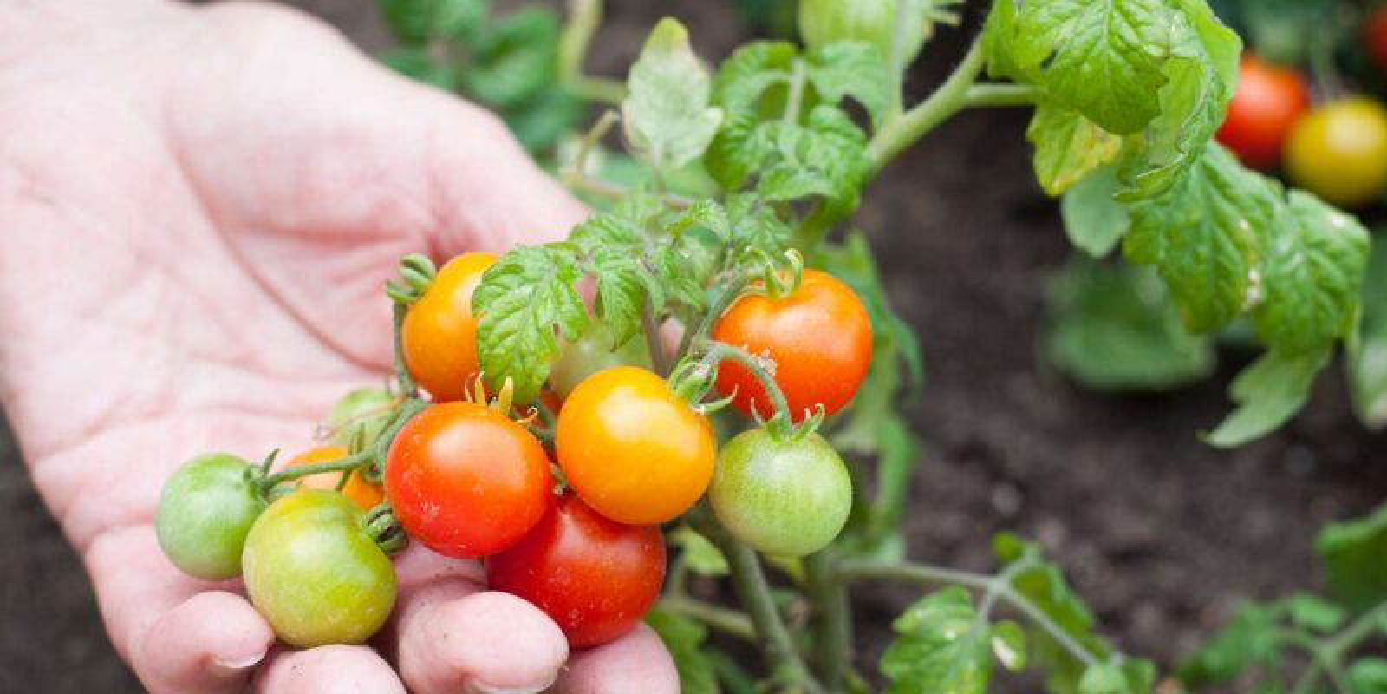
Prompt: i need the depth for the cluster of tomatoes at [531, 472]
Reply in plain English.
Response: Estimated at 318 mm.

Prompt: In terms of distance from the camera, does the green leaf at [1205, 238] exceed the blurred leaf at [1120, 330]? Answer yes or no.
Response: no

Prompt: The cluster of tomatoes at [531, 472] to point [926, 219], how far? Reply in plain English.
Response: Just about 320 mm.

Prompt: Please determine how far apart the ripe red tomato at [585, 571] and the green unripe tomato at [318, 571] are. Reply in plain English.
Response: About 40 mm.

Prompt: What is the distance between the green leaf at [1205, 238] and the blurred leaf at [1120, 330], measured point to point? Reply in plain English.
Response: That's roughly 216 mm.

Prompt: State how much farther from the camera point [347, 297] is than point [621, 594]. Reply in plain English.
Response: 109 mm, approximately.

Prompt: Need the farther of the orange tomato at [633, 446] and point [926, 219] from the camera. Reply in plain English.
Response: Probably point [926, 219].

